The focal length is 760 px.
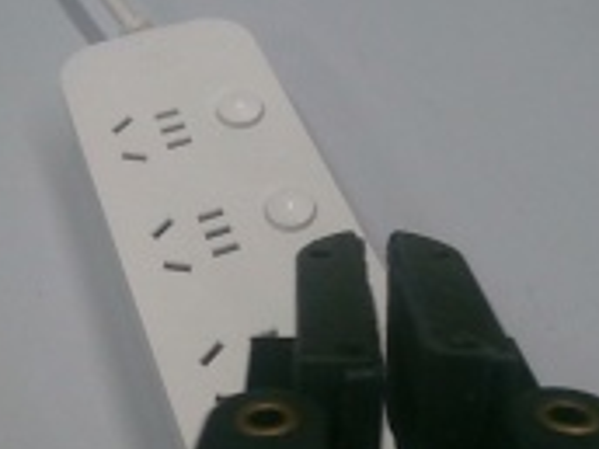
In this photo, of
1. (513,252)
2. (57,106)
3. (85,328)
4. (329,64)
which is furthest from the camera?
(329,64)

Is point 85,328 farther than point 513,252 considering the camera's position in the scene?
No

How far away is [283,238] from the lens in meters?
0.215

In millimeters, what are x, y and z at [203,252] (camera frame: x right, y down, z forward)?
(-27, 8, 211)

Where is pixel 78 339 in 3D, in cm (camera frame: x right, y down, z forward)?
(-6.7, 3.5, 22.8)

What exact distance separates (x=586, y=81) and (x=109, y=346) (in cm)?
21.3

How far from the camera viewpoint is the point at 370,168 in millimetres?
273

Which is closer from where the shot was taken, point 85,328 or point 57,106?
point 85,328

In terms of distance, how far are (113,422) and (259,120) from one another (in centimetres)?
10.2

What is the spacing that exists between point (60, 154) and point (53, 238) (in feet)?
0.117

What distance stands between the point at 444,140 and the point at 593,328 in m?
0.087

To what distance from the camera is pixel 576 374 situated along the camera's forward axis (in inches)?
9.12

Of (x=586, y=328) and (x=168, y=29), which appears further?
(x=168, y=29)

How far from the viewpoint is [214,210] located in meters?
0.220

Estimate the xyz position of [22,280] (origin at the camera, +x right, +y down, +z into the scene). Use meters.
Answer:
(-0.088, 0.018, 0.238)

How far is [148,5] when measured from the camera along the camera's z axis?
0.317 m

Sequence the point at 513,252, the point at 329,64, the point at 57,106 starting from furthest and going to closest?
1. the point at 329,64
2. the point at 57,106
3. the point at 513,252

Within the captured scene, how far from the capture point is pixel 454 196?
26.9 centimetres

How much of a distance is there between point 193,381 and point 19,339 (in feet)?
0.226

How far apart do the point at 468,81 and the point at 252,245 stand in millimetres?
136

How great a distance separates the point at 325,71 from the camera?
11.86 inches

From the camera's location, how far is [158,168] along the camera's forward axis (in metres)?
0.227

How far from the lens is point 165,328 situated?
0.197 m
